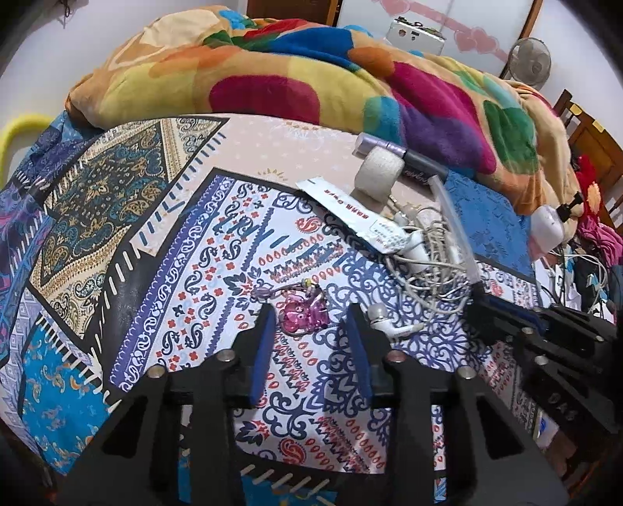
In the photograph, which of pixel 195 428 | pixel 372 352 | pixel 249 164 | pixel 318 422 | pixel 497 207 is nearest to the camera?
pixel 195 428

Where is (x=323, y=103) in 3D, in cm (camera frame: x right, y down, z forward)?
(1.4, -17.5, 24.4)

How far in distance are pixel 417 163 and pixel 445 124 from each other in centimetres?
12.9

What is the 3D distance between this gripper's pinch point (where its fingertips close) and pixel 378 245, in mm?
58

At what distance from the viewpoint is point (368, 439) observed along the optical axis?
0.097 metres

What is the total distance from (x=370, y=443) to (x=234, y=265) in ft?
0.425

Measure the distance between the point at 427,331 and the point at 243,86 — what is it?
30.6cm

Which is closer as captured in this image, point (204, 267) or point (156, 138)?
point (204, 267)

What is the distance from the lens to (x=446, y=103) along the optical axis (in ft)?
0.762

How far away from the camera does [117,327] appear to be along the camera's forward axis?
0.104 metres

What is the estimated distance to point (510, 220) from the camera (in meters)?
0.206

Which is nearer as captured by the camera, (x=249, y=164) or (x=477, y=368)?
(x=477, y=368)

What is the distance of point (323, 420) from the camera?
0.331ft

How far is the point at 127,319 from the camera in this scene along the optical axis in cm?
10.8

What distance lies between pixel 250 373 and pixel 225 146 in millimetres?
185

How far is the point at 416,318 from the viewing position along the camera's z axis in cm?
13.5

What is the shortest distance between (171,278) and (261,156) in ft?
0.393

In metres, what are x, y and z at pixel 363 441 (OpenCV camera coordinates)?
(0.028, 0.102, 0.096)

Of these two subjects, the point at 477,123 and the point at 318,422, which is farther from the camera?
the point at 477,123

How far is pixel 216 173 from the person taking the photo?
6.71 inches

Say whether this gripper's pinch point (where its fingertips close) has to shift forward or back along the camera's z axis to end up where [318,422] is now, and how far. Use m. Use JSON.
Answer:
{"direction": "back", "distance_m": 0.030}

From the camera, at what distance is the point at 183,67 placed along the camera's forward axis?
0.212 m

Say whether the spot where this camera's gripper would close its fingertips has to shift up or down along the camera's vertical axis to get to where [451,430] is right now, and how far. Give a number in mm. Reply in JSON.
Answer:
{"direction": "down", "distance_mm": 19}

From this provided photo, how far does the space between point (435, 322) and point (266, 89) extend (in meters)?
0.289

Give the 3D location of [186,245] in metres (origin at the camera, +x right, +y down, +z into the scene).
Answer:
(-0.079, -0.004, 0.138)

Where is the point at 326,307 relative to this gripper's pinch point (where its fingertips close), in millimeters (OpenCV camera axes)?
(8, -3, 1)

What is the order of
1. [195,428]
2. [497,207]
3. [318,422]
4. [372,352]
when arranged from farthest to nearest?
[497,207]
[318,422]
[372,352]
[195,428]
